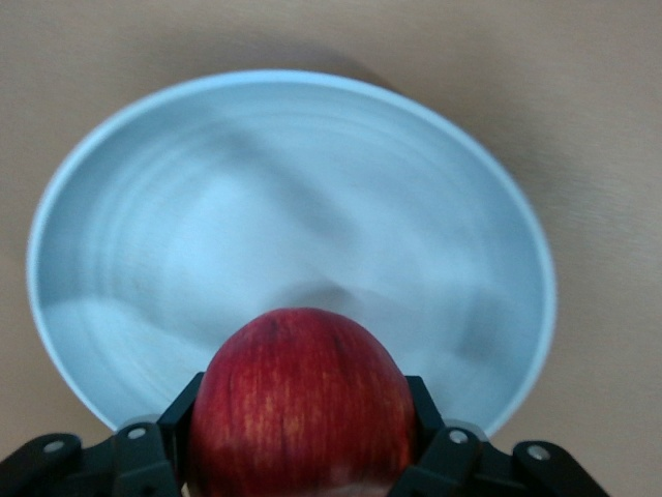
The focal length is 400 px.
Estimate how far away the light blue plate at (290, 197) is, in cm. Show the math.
Actual size ≈ 18.3 cm
Opposite edges: (28, 247), (551, 255)
Apparent size = √((551 − 28)² + (255 − 247)²) = 523 px
Depth = focal length × actual size / apparent size = 400 × 18.3 / 523 = 14.0 cm
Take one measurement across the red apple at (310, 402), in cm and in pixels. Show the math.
Actual size ≈ 6.6 cm
Opposite edges: (194, 402), (412, 402)
Apparent size = 412 − 194 = 218 px
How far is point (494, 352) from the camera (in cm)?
17.4
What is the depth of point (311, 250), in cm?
16.4
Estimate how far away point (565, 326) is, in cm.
18.6
